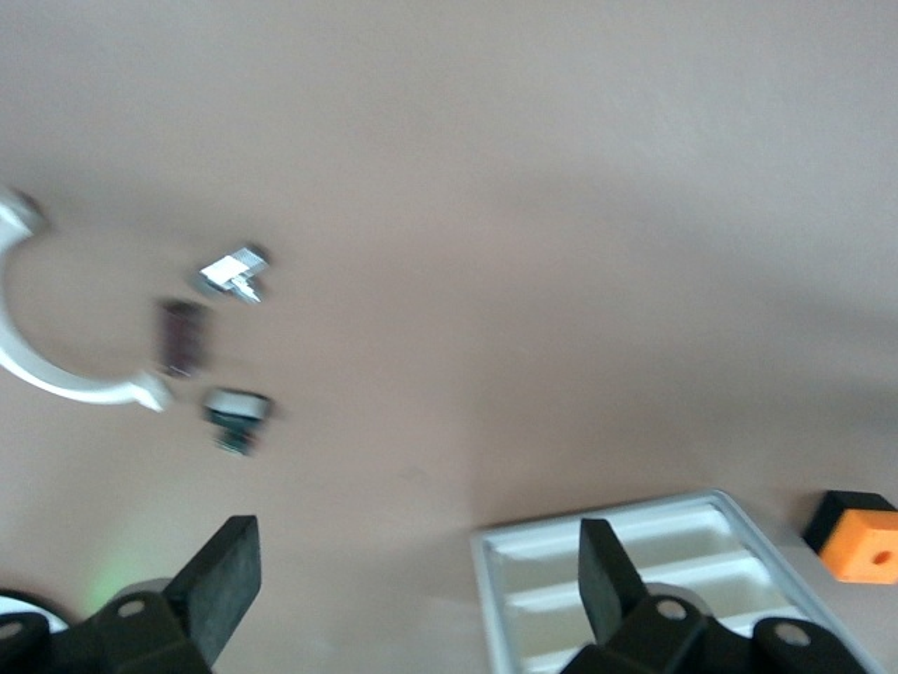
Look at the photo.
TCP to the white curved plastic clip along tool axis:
26 cm
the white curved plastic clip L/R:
left
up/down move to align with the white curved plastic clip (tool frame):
up: 13 cm
